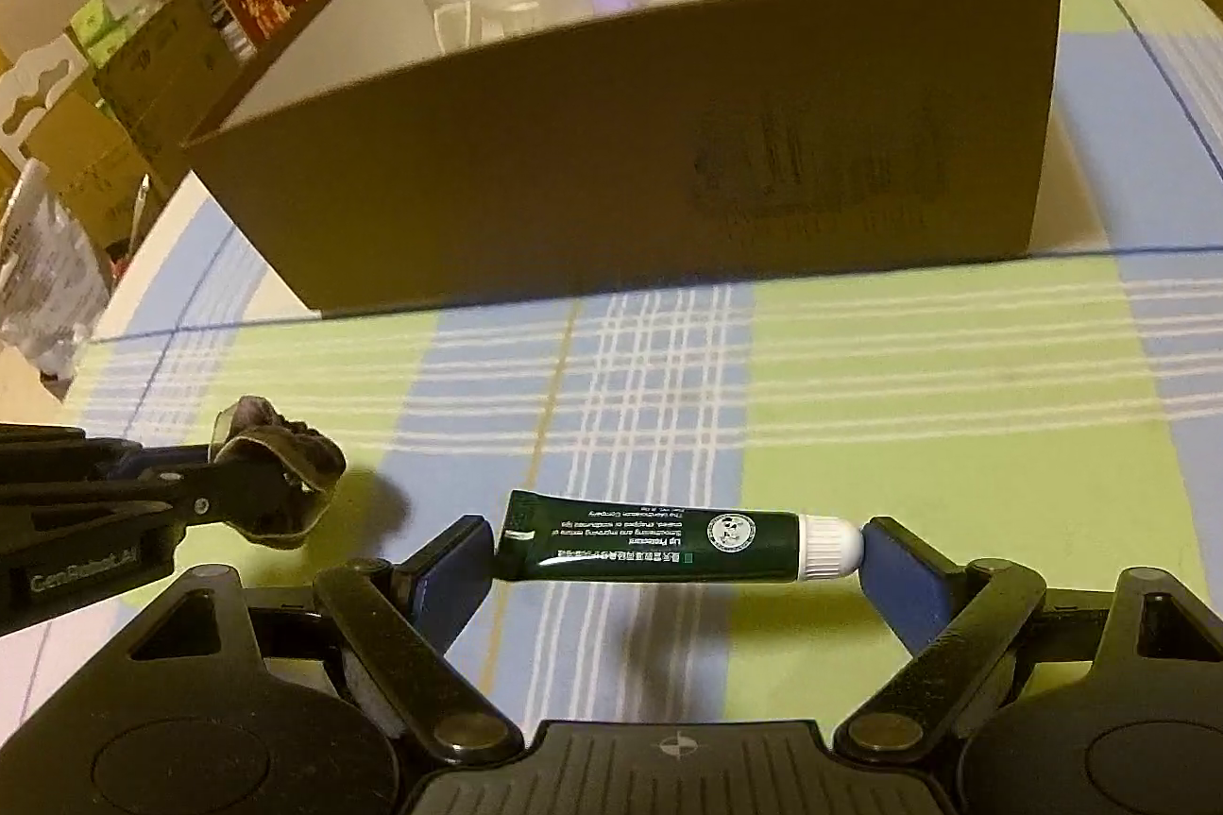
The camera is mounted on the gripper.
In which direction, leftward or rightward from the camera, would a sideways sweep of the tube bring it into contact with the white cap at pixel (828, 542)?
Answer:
rightward
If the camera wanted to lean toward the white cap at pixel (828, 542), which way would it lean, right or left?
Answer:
right
